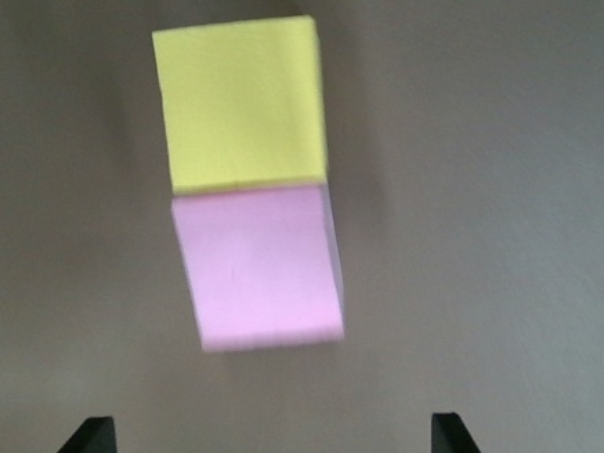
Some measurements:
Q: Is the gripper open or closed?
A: The gripper is open, with its two tips well apart.
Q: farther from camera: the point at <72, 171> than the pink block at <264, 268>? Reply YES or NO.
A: YES
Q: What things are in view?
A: A yellow block and a pink block sit on a plain grey-brown surface, with two dark gripper tips at the bottom edge.
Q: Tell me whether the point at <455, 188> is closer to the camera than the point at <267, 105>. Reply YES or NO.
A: NO
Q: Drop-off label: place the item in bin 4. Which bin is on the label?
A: The label says bin 4.
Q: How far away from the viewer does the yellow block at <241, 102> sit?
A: 8.2 inches
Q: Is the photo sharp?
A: No, the photo is somewhat blurry.
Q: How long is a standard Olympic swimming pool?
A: A standard Olympic swimming pool is 50 metres long.
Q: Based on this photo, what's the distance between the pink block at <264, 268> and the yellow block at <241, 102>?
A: 2.6 inches
